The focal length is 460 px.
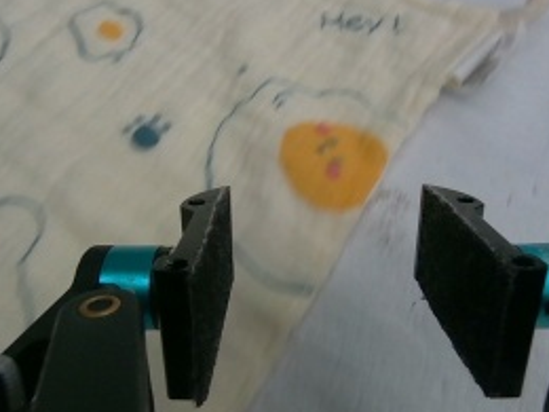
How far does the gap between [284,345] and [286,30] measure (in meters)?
0.125

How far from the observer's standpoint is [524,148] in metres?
0.157

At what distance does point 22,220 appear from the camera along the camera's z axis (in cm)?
14.2

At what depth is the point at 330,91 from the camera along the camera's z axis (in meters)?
0.170

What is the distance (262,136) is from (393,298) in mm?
69

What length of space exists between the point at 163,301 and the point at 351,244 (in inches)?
3.09

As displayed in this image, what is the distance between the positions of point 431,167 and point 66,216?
119 millimetres

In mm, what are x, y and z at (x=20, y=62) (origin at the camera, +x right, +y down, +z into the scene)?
(-97, -55, 176)

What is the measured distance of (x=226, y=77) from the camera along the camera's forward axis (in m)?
0.173

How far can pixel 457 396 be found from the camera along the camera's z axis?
0.386ft

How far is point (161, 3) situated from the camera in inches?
7.61

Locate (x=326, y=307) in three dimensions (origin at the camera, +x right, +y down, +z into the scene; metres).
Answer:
(0.015, 0.029, 0.129)

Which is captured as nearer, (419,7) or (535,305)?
(535,305)

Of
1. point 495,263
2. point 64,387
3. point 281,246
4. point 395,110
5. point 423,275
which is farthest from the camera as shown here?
point 395,110

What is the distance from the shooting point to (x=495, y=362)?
7.4 centimetres

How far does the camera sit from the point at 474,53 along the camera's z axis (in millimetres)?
180

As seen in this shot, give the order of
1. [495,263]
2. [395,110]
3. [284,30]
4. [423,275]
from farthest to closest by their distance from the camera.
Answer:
[284,30], [395,110], [423,275], [495,263]

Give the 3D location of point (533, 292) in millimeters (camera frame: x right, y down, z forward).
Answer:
(40, 13, 70)

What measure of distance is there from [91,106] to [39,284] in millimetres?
67

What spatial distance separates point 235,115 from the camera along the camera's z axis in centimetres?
16.3

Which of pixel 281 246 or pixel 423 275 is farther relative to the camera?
pixel 281 246

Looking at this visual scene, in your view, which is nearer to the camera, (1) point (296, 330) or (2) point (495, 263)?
(2) point (495, 263)

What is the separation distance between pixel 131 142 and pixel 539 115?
145 mm
